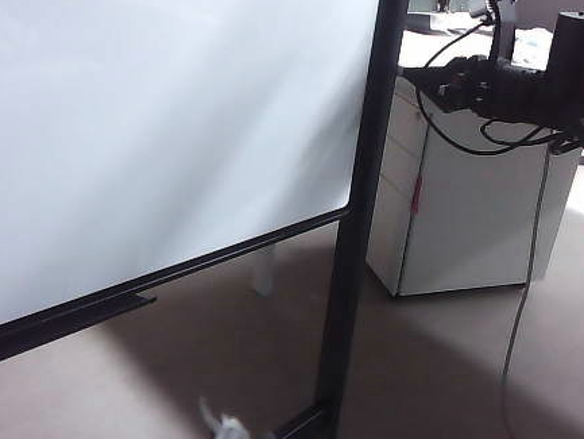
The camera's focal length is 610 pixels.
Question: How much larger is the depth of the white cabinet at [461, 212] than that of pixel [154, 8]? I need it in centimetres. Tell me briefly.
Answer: About 120.2 centimeters further away.

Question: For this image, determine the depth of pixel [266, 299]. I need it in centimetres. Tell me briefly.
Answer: Somewhere near 187.3 centimeters.

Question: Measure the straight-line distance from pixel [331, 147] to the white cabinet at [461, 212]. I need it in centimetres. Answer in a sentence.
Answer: That's roughly 106.1 centimeters.

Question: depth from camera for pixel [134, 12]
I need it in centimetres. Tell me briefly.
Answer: Maybe 47.3 centimeters.

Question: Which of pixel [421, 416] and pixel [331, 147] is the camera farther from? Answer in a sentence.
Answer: Pixel [421, 416] is the farther one.

